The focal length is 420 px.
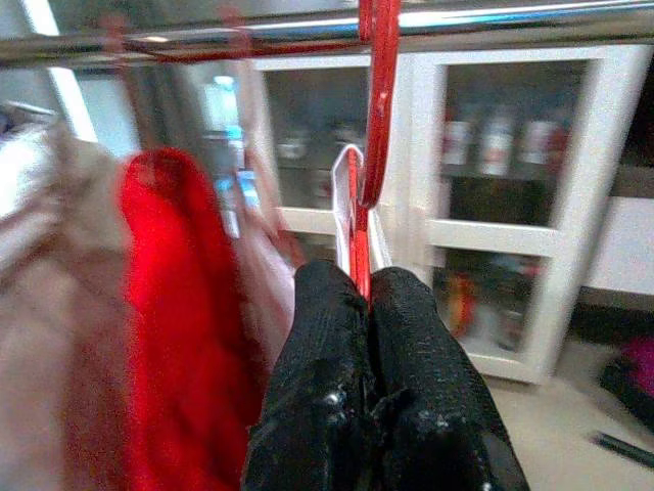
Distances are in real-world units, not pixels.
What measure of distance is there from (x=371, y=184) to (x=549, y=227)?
861 mm

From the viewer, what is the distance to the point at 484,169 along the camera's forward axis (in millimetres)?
833

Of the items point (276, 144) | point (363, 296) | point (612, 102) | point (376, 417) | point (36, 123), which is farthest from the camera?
point (276, 144)

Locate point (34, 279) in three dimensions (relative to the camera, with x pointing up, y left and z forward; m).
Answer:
(-0.029, 0.223, 0.312)

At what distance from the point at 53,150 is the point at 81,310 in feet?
0.42

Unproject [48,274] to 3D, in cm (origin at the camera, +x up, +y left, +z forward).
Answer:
(-2.6, 22.0, 32.3)

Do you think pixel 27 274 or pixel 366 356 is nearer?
pixel 366 356

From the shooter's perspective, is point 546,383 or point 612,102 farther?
point 546,383

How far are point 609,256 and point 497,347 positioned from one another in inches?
13.93

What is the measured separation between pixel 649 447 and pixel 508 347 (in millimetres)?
342

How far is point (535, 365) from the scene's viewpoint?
100.6 centimetres

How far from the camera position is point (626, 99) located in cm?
68.1

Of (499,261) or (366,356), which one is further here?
(499,261)

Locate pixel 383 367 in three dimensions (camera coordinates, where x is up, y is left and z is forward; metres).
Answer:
(-0.020, -0.009, 0.067)

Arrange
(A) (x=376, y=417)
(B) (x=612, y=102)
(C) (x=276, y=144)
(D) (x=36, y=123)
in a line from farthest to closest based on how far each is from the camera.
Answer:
(C) (x=276, y=144) > (B) (x=612, y=102) > (D) (x=36, y=123) > (A) (x=376, y=417)

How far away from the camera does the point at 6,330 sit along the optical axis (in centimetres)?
28.5

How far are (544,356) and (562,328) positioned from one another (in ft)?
0.30

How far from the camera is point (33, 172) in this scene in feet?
0.96

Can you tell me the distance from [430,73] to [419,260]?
39.4 centimetres

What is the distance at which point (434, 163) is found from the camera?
843 mm

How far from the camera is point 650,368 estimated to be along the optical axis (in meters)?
0.89

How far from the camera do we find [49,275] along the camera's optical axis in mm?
324

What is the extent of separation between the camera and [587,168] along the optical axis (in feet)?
2.47
